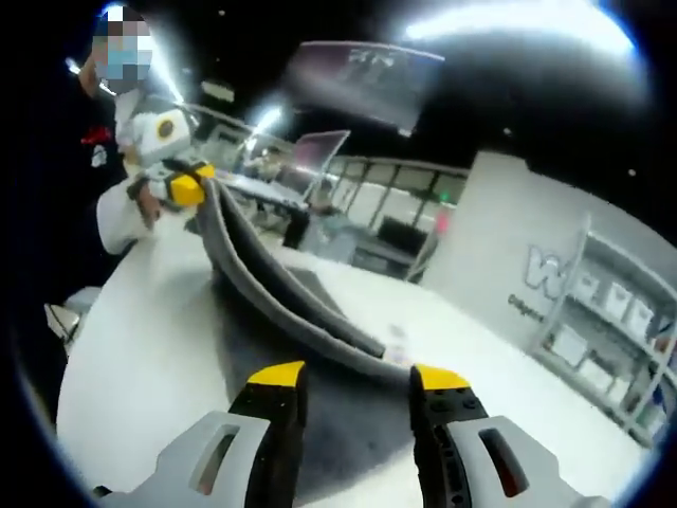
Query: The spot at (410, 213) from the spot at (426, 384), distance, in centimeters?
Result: About 423.8cm.
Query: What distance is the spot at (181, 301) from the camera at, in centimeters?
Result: About 19.5cm.
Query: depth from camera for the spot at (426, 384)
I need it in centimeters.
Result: About 8.0cm.
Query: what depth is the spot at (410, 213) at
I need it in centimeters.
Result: About 406.5cm.
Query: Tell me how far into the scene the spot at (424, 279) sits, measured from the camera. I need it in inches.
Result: About 111.6in.
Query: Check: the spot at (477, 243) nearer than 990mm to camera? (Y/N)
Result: N.
